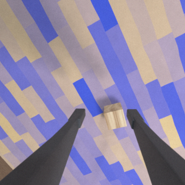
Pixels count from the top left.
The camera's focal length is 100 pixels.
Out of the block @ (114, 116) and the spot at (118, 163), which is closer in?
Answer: block @ (114, 116)
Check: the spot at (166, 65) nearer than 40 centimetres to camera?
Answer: Yes.
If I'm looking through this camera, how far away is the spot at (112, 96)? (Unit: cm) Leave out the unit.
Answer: 19.0
